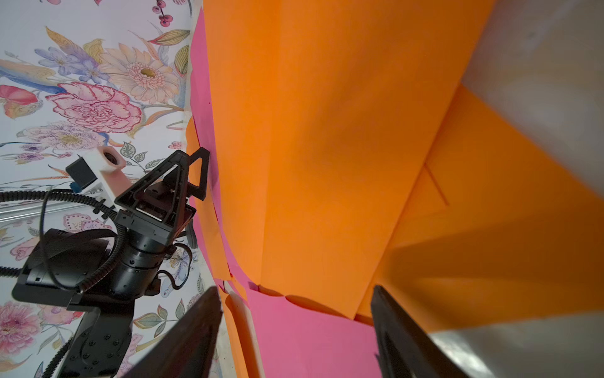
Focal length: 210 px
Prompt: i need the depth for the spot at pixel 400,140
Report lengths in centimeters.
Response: 8.2 centimeters from the camera.

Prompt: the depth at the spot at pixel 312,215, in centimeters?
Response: Somewhere near 13.4 centimeters.

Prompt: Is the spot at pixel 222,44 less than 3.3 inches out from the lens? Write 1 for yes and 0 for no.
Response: 0

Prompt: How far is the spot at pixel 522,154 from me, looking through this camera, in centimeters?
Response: The camera is 5.8 centimeters from the spot at pixel 522,154.

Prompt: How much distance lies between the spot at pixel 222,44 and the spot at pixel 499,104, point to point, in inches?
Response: Somewhere around 7.3 inches.

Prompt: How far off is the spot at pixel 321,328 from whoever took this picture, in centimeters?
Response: About 15.1 centimeters from the camera.

